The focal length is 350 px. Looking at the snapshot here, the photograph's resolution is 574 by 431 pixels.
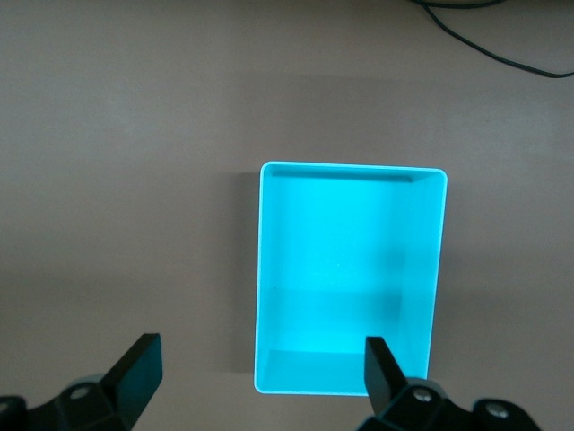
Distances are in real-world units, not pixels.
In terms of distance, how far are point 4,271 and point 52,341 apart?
0.454 ft

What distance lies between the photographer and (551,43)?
52.5 cm

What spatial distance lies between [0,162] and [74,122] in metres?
0.136

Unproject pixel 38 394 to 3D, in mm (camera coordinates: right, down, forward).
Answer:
(-428, 303, 587)

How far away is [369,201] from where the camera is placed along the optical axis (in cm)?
55.1

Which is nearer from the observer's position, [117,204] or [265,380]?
[265,380]

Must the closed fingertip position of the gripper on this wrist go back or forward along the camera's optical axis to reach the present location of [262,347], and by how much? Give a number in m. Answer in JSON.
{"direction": "forward", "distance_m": 0.355}

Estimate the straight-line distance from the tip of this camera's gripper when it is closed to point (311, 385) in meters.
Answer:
0.381

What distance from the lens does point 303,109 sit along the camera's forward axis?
0.536m

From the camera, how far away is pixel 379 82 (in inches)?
20.95

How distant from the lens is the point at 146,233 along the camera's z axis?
0.556 meters

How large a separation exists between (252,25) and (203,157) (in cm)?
21.3

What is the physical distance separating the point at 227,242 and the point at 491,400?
0.484m

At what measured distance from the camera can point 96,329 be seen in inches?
22.62

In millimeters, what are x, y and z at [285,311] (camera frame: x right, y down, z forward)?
(-6, 155, 571)

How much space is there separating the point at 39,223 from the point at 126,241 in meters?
0.143

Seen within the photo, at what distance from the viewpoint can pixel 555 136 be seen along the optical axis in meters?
0.542

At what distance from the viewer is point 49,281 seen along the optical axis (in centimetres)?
56.5

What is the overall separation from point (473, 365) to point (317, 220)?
367mm

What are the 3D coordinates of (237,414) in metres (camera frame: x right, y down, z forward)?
(-0.089, 0.339, 0.592)

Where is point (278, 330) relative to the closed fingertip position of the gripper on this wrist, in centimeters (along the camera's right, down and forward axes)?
(-0.7, 12.9, 41.1)

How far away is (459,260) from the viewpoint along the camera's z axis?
0.564 metres

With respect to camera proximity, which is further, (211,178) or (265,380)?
(211,178)

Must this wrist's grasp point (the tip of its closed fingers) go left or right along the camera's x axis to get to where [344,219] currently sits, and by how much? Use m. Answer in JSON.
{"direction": "right", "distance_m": 0.099}

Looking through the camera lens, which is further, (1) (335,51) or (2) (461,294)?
(2) (461,294)
